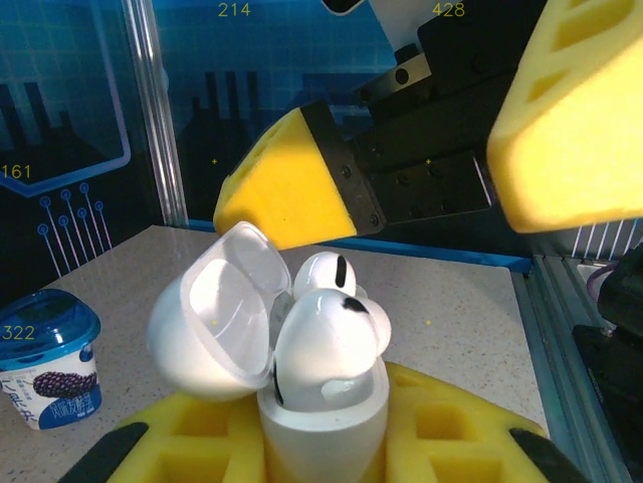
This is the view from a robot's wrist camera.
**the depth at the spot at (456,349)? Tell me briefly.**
Somewhere near 46.4cm.

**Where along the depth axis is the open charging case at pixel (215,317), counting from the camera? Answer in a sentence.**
The depth is 6.0cm.

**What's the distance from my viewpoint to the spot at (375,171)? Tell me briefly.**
Close to 17.5cm.

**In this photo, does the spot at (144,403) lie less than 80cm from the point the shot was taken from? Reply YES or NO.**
YES

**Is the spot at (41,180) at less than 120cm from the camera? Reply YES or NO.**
YES

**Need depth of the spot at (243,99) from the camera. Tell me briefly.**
73.0cm or so.

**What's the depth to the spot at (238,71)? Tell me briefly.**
Around 71.1cm.

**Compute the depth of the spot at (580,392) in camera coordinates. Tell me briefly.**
Approximately 40.3cm.

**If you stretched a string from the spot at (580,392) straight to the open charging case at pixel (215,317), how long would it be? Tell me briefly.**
Looks like 47.0cm.

